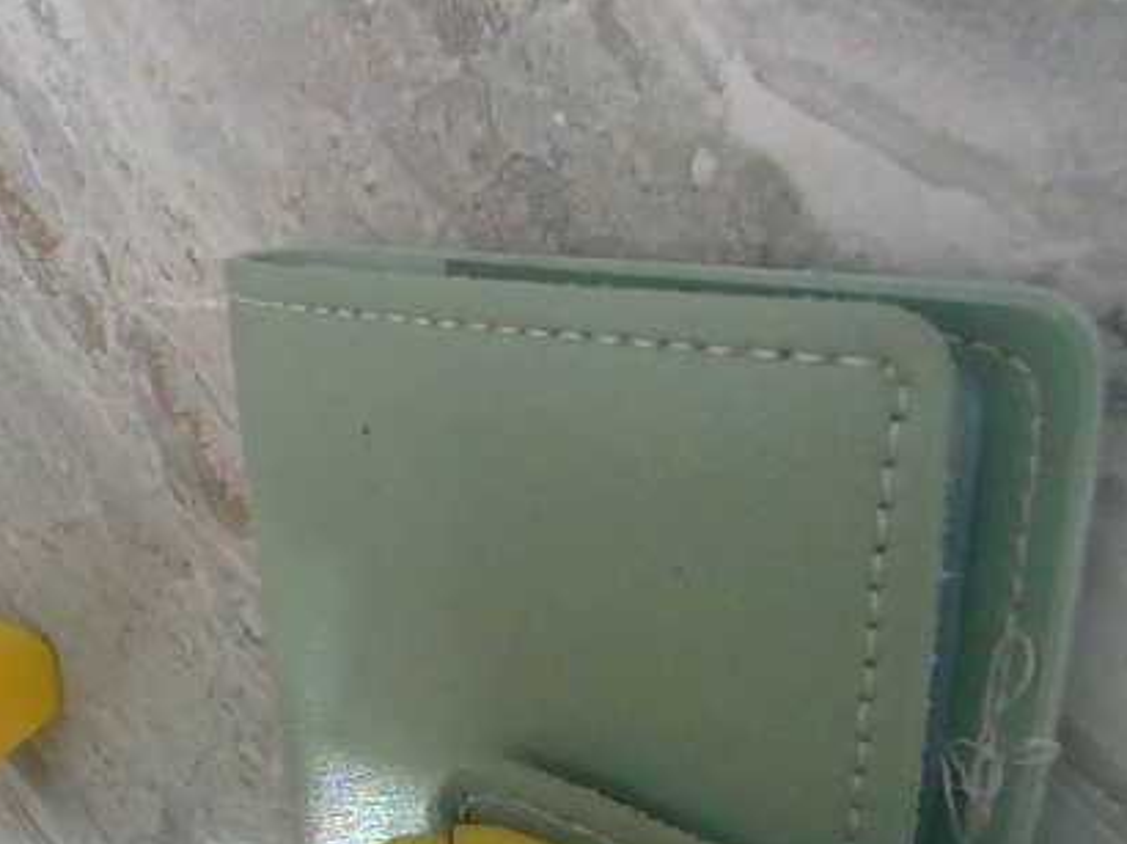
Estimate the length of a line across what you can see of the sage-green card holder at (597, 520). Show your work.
Real size ≈ 7.3 cm
Opposite edges: (260, 556), (1069, 607)
Size in the image = √((1069 - 260)² + (607 - 556)²) = 811 px
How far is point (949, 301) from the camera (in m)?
0.072
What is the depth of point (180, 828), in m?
0.172
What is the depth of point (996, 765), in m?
0.076
